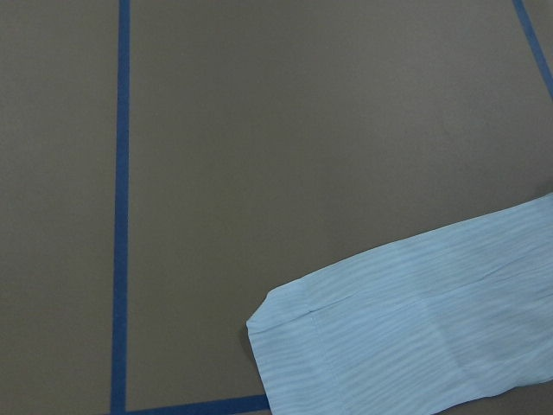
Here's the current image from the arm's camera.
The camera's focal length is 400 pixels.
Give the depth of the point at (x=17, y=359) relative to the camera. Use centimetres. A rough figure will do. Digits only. 27
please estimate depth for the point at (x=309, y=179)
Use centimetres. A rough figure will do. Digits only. 33
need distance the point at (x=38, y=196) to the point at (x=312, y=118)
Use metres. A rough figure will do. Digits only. 0.23
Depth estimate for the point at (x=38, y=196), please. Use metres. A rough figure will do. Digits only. 0.31
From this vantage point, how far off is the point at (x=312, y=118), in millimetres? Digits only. 353
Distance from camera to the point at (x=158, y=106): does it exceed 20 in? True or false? false
